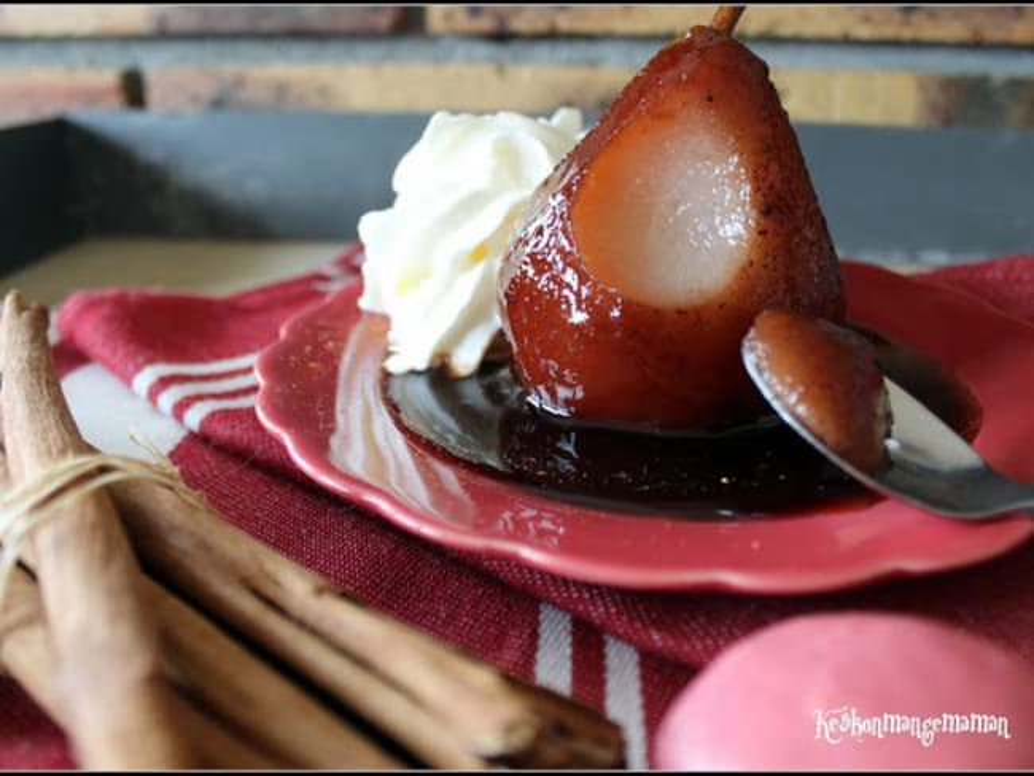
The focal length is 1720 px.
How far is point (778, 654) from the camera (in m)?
0.228
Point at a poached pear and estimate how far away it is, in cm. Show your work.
Pixel: (667, 247)
Edges: (584, 419), (756, 56)
Size in the image = sqrt((756 - 584)^2 + (419 - 56)^2) = 402 px
True size: about 6.8 cm
Distance = focal length * true size / size in the image = 1720 * 6.8 / 402 = 29.1 cm
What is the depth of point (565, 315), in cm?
29.9
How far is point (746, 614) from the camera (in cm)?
25.1
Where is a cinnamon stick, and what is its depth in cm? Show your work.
Pixel: (363, 649)
Edges: (110, 487), (616, 764)
Size in the image = sqrt((616 - 110)^2 + (764 - 487)^2) = 577 px
True size: about 7.6 cm
Distance = focal length * true size / size in the image = 1720 * 7.6 / 577 = 22.7 cm
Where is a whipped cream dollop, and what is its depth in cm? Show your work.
Pixel: (454, 232)
Edges: (393, 372), (508, 112)
Size in the image = sqrt((508 - 393)^2 + (372 - 112)^2) = 284 px
True size: about 5.7 cm
Distance = focal length * true size / size in the image = 1720 * 5.7 / 284 = 34.5 cm
